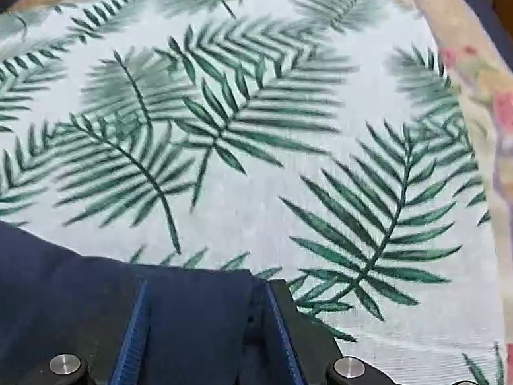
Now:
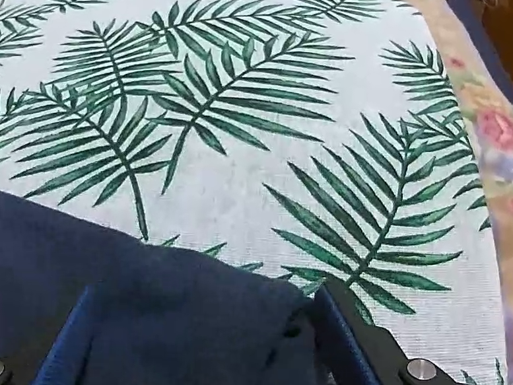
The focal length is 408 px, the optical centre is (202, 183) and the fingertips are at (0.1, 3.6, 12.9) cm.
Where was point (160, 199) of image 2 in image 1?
[189, 218]
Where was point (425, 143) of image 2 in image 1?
[426, 146]
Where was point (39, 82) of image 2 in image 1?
[70, 114]
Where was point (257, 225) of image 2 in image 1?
[276, 235]
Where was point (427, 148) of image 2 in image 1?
[428, 150]
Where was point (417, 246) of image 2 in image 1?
[419, 243]
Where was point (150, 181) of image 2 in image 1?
[179, 201]
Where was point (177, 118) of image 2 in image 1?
[199, 141]
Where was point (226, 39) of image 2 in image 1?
[238, 60]
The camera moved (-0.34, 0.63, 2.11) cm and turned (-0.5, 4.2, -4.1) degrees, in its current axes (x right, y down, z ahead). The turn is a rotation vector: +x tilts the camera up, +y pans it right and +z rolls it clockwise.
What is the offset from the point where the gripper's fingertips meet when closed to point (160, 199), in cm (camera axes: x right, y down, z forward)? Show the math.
Same point in image 1: (189, 218)
Lens distortion: small
With the camera's turn undone = (189, 218) rotated by (0.5, -4.2, 4.1) degrees = (157, 212)
Disparity in y = 212 - 199 = 13 px
Pixels from centre = 212 - 183 = 29 px
Depth = (focal length · move down - pixels from centre · move ahead) / disparity = (408 · 0.63 - 29 · 2.11) / 13 = (257.04 - 61.19) / 13 = 195.85 / 13 = 15.1 cm
Right of the camera = (x - centre x) · depth / focal length = (160 - 202) · 15.1 / 408 = -1.6 cm
Down from the camera = (y - centre y) · depth / focal length = (199 - 183) · 15.1 / 408 = 0.6 cm
From the fingertips = (right, down, depth) - fingertips = (-1.6, 0.6, 15.1) - (0.1, 3.6, 12.9) = (-1.7, -3.0, 2.2) cm
Between the fingers? no
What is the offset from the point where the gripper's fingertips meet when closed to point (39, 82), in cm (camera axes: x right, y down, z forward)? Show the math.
Same point in image 1: (70, 114)
Lens distortion: too large to triangulate
Depth by eye ≈ 21.7 cm
Right of the camera ≈ -9.4 cm
Down from the camera ≈ -5.8 cm
From the fingertips = (right, down, depth) - fingertips = (-9.4, -5.8, 21.7) - (0.1, 3.6, 12.9) = (-9.5, -9.4, 8.8) cm
Between the fingers? no
